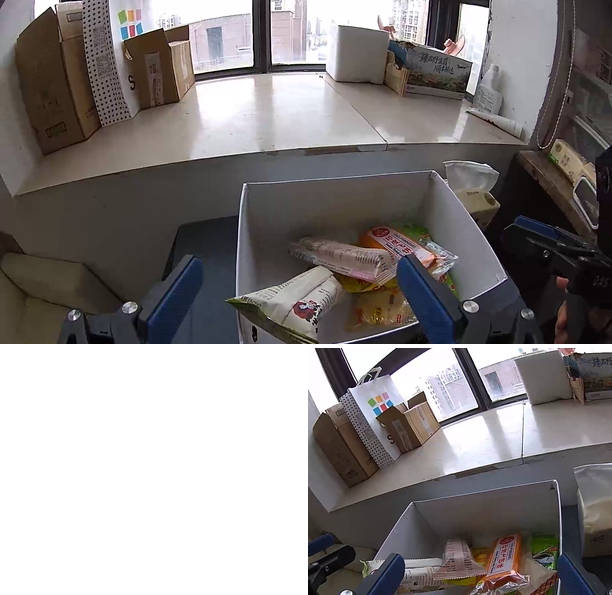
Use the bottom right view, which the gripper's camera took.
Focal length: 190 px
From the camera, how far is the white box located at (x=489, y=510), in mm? ~310 mm
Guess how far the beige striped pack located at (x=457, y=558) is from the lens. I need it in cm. ~22.9 cm
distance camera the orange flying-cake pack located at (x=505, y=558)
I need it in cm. ~22.9 cm
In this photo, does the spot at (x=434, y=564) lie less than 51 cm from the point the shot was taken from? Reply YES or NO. YES
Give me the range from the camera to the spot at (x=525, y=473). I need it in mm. ~326 mm
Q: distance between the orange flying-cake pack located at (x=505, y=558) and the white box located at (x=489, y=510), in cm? ~9.8 cm
